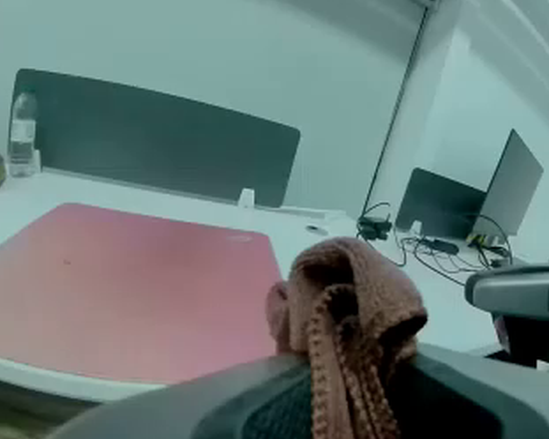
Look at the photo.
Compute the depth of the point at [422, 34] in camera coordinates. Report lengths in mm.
The point at [422, 34] sits about 904 millimeters away.
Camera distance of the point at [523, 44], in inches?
About 31.2 inches from the camera.
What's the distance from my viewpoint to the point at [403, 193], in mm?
922 millimeters or so.
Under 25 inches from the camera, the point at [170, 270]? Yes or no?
Yes
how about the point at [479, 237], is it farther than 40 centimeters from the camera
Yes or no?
Yes
